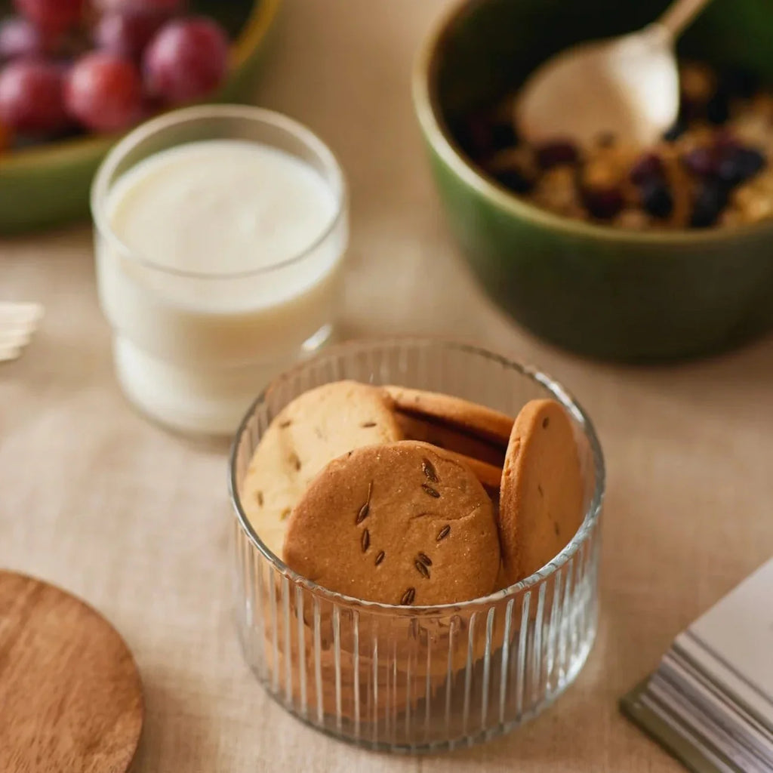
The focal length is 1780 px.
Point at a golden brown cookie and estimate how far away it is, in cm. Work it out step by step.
Location: (396, 527)
Edges: (290, 518), (497, 537)
Span in pixels = √((497 - 290)² + (537 - 518)²) = 208 px
Physical span ≈ 5.4 cm
Depth = focal length × physical span / span in pixels = 1780 × 5.4 / 208 = 46.2 cm
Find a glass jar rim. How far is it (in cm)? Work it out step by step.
Location: (435, 608)
Edges: (231, 496), (602, 469)
Span in pixels = √((602 - 231)² + (496 - 469)²) = 372 px
Physical span ≈ 10.1 cm
Depth = focal length × physical span / span in pixels = 1780 × 10.1 / 372 = 48.3 cm
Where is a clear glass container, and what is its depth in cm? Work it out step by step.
Location: (419, 645)
Edges: (407, 749), (431, 342)
Span in pixels = √((431 - 407)² + (749 - 342)²) = 408 px
Physical span ≈ 11.2 cm
Depth = focal length × physical span / span in pixels = 1780 × 11.2 / 408 = 48.9 cm
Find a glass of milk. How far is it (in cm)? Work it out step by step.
Location: (217, 258)
Edges: (186, 432), (242, 107)
Span in pixels = √((242 - 186)² + (432 - 107)²) = 330 px
Physical span ≈ 10.7 cm
Depth = focal length × physical span / span in pixels = 1780 × 10.7 / 330 = 57.7 cm
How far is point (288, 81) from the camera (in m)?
0.731
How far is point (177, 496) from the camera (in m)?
0.564
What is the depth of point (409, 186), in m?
0.684
